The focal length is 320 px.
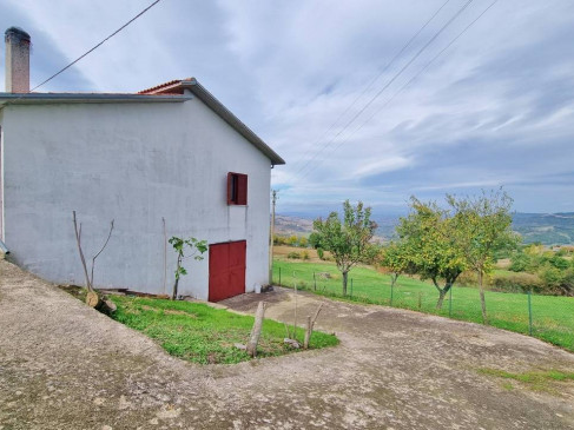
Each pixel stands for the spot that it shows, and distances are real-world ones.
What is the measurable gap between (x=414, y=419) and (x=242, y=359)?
2.55 m

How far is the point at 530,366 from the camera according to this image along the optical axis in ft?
21.9

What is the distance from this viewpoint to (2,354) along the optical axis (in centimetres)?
392

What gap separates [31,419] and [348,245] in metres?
15.8

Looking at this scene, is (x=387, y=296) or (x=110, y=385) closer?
(x=110, y=385)

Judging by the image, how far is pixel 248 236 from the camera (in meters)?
14.9

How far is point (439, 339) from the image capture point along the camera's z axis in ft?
26.5

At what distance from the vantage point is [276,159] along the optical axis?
1626 centimetres

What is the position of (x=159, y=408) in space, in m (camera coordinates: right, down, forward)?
(-1.32, 2.01, 3.35)

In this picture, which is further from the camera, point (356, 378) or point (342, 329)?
point (342, 329)

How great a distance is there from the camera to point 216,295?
1300 centimetres

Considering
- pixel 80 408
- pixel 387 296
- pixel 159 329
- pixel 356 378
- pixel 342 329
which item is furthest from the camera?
pixel 387 296

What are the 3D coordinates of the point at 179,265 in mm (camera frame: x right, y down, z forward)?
(-3463, 1644, 10442)

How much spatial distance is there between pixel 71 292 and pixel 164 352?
420 cm

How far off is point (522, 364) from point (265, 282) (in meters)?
11.1

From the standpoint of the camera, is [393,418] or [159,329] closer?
[393,418]

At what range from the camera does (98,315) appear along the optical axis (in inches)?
220

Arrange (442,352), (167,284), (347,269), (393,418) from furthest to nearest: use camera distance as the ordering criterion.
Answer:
1. (347,269)
2. (167,284)
3. (442,352)
4. (393,418)

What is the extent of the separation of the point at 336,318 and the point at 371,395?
574cm

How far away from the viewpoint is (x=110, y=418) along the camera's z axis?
3.06 metres

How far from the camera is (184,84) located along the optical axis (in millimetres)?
10602

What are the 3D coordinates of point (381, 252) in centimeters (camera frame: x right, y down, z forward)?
(524, 211, 1801)

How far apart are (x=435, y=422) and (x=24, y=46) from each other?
42.9ft
